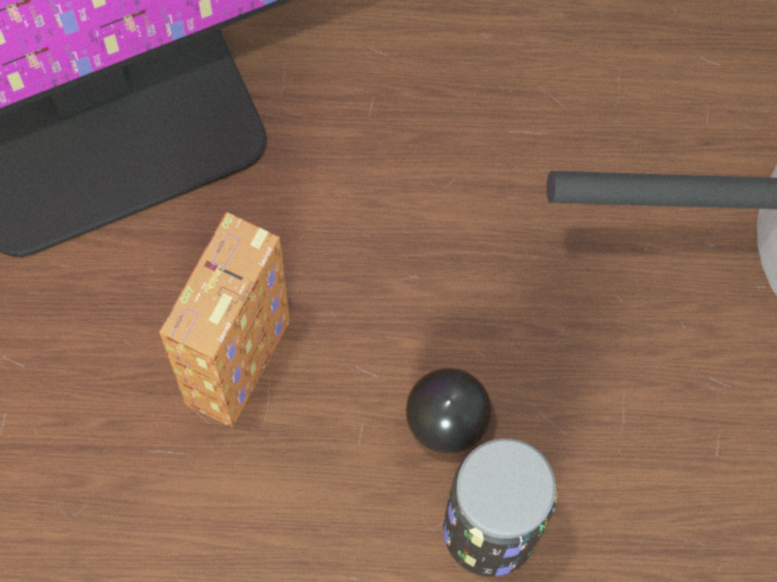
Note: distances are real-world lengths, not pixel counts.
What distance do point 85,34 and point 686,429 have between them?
50.6cm

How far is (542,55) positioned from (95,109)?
1.123 feet

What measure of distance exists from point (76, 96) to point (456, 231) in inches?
11.75

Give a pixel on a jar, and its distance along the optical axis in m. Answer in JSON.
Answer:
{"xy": [498, 506], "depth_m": 1.129}

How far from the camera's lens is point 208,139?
53.33 inches

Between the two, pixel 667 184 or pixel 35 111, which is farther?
pixel 35 111

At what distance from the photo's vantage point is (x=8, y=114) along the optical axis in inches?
53.47

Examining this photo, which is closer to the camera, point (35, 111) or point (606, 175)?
point (606, 175)

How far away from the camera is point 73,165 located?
53.00 inches

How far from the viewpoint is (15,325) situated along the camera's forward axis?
1317 mm

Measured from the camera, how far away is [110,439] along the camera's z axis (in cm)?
129.2

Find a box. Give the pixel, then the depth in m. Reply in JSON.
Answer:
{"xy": [227, 319], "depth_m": 1.130}

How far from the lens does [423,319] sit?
132.4 centimetres

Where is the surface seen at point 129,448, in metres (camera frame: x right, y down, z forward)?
(-0.184, 0.112, 1.290)

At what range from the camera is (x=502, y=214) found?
1.350 meters

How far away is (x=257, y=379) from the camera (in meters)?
1.305

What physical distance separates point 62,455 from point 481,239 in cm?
34.3

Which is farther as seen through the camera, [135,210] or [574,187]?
[135,210]

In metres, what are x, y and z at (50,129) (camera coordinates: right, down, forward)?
(-0.252, -0.121, 1.355)
